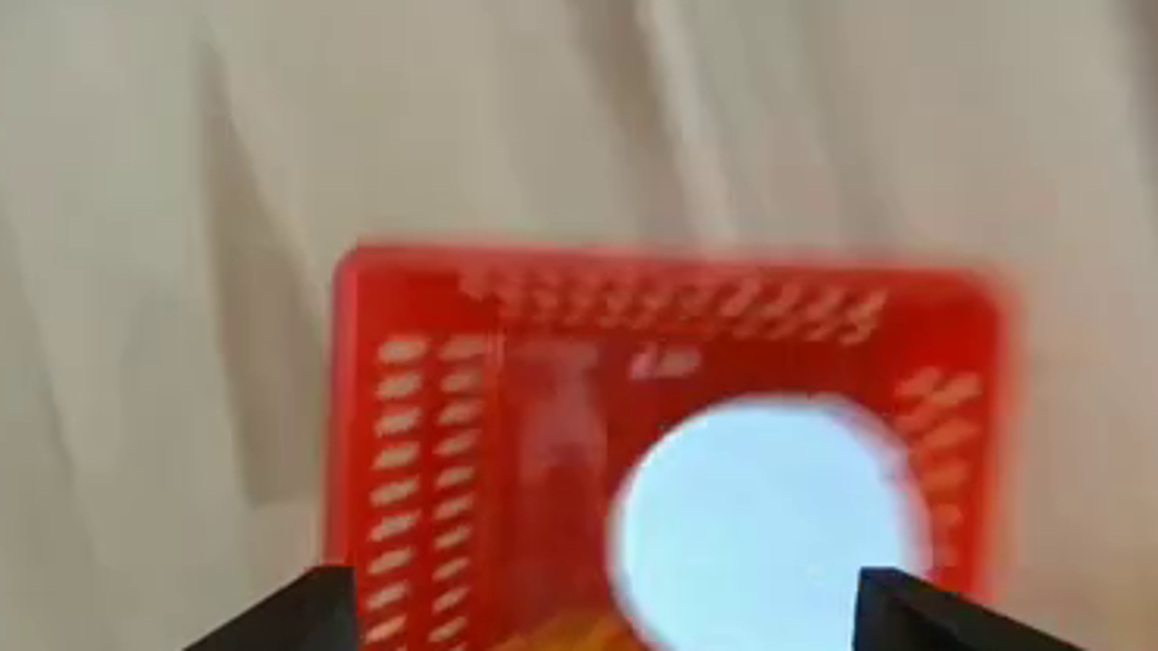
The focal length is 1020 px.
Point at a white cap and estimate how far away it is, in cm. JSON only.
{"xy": [768, 496], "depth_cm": 15.2}
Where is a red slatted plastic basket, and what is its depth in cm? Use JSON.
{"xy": [906, 355], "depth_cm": 18.3}
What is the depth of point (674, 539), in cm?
15.6
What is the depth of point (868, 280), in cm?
15.6
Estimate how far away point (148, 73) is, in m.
0.250
